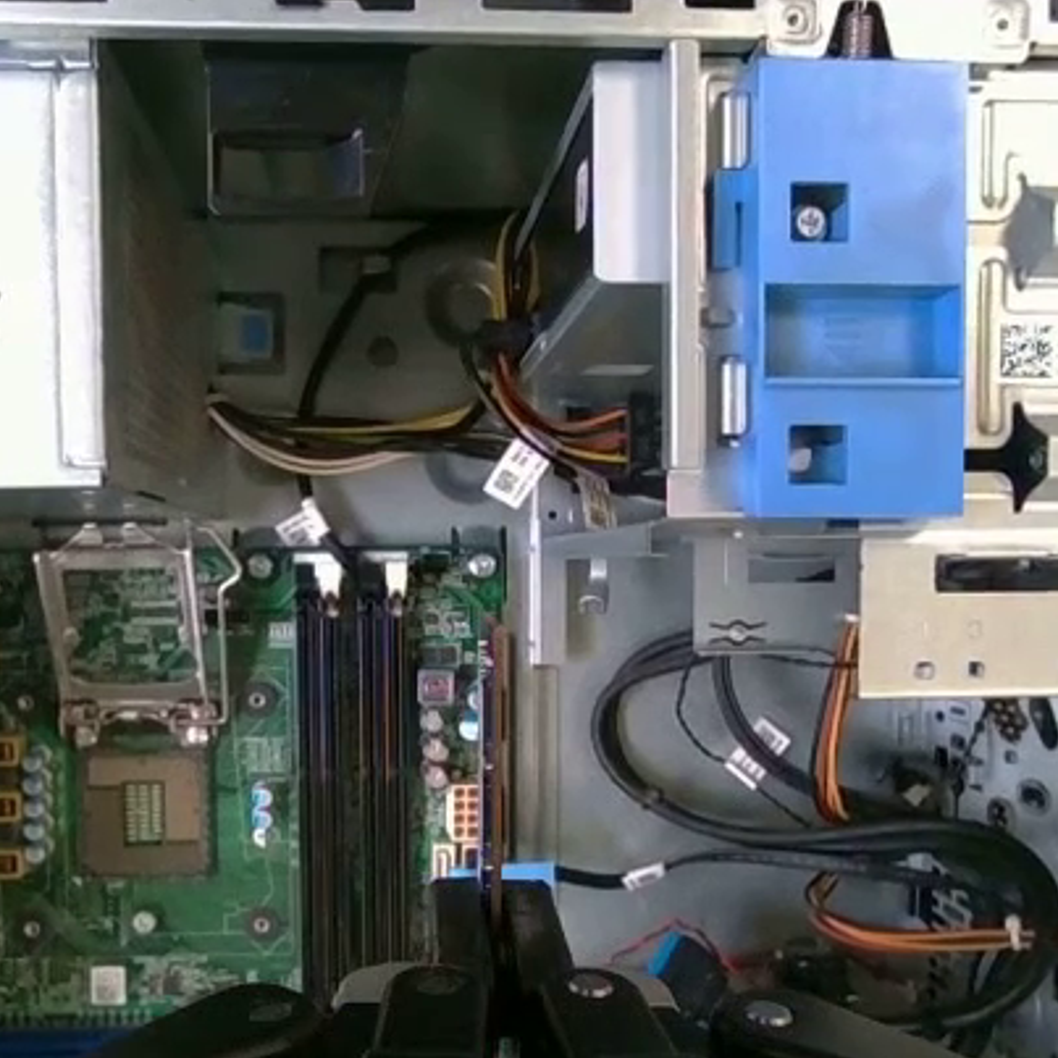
[INFO] the blue drive bracket at (841, 216) long side: 8.1 centimetres.
[INFO] the blue drive bracket at (841, 216) breadth: 4.5 centimetres.
[INFO] the blue drive bracket at (841, 216) observed depth: 18.6 centimetres.
